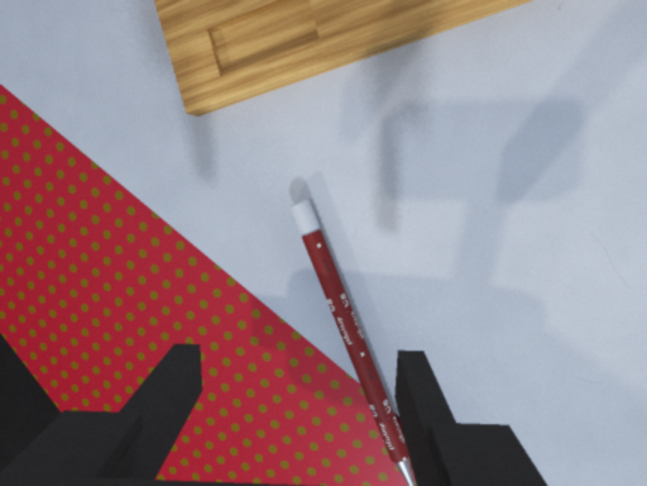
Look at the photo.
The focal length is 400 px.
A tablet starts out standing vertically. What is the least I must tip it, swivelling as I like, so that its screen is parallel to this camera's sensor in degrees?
74

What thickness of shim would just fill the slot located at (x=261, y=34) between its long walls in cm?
2.0

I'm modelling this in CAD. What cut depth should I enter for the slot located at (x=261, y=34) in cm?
0.4

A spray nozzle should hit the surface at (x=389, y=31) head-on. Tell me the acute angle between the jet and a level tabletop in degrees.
90

